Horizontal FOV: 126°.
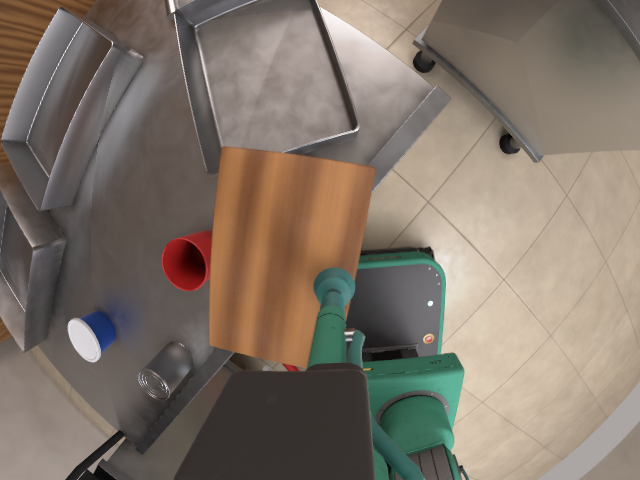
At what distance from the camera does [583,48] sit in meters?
0.360

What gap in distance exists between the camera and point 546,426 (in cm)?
148.0

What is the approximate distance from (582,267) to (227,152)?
1934mm

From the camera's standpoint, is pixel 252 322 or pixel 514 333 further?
pixel 514 333

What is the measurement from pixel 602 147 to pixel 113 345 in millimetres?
1408

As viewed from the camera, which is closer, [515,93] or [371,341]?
[515,93]

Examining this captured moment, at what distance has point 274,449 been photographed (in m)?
0.038

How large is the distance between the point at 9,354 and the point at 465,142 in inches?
169.96

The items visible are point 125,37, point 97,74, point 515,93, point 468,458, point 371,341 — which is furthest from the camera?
point 468,458

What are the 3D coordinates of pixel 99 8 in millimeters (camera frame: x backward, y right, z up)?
(-362, -485, 509)

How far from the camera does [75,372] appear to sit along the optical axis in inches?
22.25

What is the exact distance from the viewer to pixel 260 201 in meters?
0.217

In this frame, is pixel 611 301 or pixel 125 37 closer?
pixel 125 37

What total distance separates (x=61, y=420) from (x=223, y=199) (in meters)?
3.426

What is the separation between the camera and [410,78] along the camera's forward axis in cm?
36.1

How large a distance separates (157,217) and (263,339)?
1.061ft

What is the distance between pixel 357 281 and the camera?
3.592ft

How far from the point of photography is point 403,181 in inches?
49.39

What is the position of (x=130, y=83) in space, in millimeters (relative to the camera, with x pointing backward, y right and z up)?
(-395, -341, 282)

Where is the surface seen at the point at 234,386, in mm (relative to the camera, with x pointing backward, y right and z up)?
(-55, -18, -31)

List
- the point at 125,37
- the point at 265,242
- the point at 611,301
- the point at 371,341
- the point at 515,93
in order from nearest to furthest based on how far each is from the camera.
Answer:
the point at 265,242, the point at 125,37, the point at 515,93, the point at 371,341, the point at 611,301

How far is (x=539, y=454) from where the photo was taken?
1.552 meters

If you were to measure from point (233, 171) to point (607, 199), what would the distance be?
2.021 m
